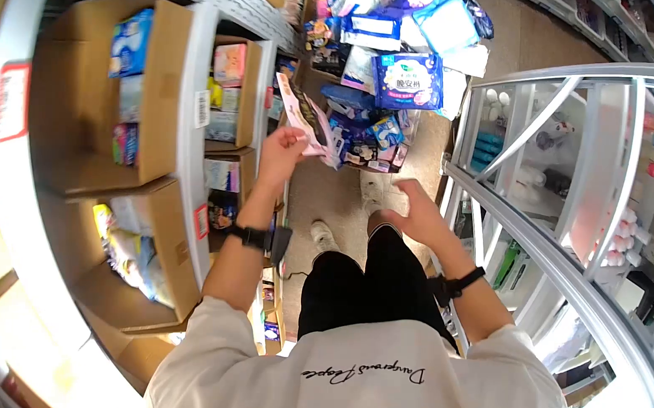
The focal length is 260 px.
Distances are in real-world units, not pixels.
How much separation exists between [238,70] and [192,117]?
11.08 inches

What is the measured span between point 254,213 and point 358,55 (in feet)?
1.687

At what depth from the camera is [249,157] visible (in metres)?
0.702

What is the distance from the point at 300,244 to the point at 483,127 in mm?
1076

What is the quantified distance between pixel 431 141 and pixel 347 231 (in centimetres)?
63.6

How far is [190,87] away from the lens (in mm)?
368

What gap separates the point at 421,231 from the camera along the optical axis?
446 mm

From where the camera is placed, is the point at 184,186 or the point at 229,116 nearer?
the point at 184,186

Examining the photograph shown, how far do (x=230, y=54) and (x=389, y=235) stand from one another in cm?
71.6

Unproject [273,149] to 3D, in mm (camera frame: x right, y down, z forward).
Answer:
(-93, -95, 439)

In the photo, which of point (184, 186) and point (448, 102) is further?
point (448, 102)

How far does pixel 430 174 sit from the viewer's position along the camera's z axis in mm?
1212

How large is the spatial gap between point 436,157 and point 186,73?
112.3cm

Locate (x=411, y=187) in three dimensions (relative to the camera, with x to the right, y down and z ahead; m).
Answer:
(0.160, -0.030, 0.470)

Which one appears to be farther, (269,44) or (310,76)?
(310,76)

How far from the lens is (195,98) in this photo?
381 millimetres

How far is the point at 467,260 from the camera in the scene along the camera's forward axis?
1.331 ft

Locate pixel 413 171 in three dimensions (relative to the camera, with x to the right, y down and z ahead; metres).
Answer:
(0.420, -0.156, 1.206)

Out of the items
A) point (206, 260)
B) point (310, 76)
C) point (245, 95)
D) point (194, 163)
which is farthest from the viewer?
point (310, 76)

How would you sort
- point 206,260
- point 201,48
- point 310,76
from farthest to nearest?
point 310,76 > point 206,260 > point 201,48

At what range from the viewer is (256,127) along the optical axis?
729 mm

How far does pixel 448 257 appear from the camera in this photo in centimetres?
42.2

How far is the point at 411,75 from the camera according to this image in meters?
0.577
